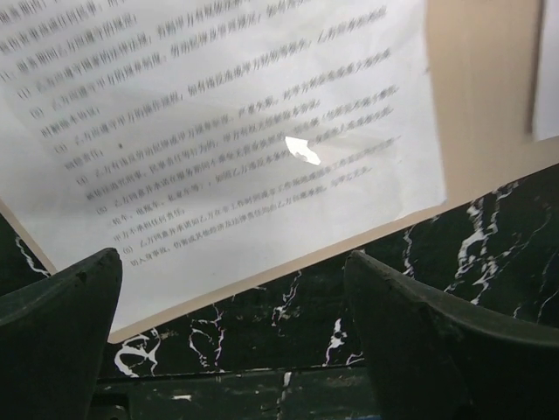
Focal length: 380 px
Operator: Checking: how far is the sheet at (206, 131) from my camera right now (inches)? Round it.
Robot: About 7 in.
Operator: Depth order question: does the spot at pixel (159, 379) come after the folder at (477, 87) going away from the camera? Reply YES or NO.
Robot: YES.
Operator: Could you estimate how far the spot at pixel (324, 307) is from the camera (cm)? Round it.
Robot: About 25 cm.
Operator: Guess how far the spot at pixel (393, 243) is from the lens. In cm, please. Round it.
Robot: About 23 cm.
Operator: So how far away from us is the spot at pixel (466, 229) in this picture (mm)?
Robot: About 241 mm.
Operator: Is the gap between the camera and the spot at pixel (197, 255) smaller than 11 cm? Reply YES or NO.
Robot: NO.
